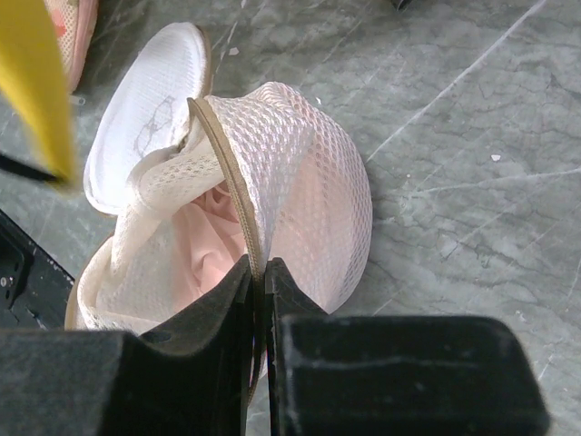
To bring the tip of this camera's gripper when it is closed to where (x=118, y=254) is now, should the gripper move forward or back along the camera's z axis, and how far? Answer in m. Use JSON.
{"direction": "forward", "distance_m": 0.070}

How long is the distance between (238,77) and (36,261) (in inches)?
11.70

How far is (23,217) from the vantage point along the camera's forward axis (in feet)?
1.386

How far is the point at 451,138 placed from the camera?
0.768ft

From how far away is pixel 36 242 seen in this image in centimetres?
41.1

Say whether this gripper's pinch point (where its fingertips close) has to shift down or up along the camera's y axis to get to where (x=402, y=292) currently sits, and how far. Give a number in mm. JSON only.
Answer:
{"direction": "down", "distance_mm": 27}

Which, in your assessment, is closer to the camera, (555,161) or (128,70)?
(555,161)

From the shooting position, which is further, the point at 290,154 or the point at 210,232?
the point at 210,232

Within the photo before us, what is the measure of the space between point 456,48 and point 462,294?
0.472ft

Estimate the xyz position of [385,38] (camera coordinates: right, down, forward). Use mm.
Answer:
(60, -115, 252)

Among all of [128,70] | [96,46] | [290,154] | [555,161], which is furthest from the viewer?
[96,46]

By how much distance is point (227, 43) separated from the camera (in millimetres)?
307

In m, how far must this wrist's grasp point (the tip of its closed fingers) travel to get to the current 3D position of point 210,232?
0.111

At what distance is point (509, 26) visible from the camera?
8.74 inches

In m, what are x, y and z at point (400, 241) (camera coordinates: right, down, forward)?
(0.068, 0.014, 0.246)

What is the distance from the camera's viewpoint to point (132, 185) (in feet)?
0.718

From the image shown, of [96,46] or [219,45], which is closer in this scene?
[219,45]

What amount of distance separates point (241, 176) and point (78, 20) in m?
0.283

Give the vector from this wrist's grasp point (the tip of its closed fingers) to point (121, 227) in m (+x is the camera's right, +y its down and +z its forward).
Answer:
(-0.085, -0.013, 0.071)

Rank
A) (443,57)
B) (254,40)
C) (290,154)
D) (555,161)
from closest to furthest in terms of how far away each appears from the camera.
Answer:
1. (290,154)
2. (555,161)
3. (443,57)
4. (254,40)

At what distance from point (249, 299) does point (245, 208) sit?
33mm

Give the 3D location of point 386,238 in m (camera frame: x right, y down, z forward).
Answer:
(0.060, 0.013, 0.249)

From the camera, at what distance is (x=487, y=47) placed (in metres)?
0.227

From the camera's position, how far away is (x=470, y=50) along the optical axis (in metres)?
0.230

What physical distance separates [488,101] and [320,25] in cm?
12.3

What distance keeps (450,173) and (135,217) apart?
0.604 feet

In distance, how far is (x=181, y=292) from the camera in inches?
9.95
